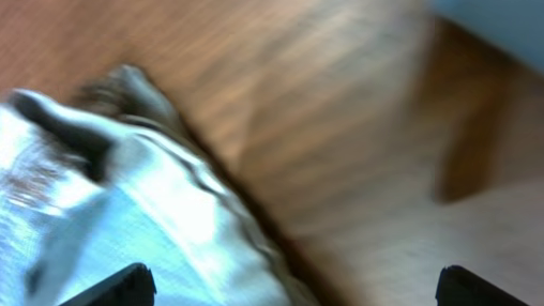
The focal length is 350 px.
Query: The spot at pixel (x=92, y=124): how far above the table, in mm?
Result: 17 mm
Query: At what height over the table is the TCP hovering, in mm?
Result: 37 mm
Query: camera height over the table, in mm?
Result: 107 mm
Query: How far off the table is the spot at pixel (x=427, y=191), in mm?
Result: 0 mm
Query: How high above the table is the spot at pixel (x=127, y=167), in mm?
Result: 16 mm
